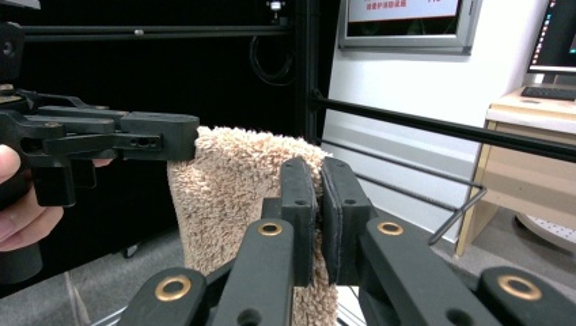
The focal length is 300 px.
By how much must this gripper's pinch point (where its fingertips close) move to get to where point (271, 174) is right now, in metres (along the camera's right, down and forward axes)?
(-0.017, -0.001, 0.036)

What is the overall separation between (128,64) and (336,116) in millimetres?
1082

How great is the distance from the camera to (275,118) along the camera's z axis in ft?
5.242

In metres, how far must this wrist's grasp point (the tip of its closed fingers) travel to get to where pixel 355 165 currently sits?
1.642

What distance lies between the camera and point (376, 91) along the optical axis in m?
1.460

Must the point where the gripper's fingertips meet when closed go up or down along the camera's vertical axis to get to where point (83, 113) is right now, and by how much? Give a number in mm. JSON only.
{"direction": "up", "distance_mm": 35}

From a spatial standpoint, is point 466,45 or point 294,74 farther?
point 294,74

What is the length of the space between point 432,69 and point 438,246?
841mm

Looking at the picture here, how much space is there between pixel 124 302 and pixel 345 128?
1.365 m

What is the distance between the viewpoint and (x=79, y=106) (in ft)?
0.587

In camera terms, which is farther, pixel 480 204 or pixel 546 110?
pixel 480 204

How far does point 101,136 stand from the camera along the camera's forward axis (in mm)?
150

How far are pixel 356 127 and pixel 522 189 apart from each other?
0.786 metres

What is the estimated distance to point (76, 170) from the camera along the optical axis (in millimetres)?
180

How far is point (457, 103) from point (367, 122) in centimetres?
45.8

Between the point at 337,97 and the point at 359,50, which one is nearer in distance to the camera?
the point at 359,50

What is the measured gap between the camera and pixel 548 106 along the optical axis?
1050mm

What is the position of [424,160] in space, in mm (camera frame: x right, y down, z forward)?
(646, -9, 1388)

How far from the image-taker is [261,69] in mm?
1389

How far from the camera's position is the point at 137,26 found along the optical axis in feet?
3.394

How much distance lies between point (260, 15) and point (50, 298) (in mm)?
1530

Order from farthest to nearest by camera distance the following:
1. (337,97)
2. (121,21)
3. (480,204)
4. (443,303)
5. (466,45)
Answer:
1. (337,97)
2. (480,204)
3. (466,45)
4. (121,21)
5. (443,303)

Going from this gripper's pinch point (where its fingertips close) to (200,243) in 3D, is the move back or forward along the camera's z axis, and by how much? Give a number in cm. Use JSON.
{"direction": "forward", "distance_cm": 7.3}

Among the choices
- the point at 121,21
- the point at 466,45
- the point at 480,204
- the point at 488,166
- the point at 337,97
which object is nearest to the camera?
the point at 121,21

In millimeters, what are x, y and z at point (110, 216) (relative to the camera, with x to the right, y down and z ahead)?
(-795, 242, 1321)

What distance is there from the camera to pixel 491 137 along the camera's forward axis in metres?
0.884

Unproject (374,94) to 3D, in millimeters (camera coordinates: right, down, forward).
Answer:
(434, -342, 1473)
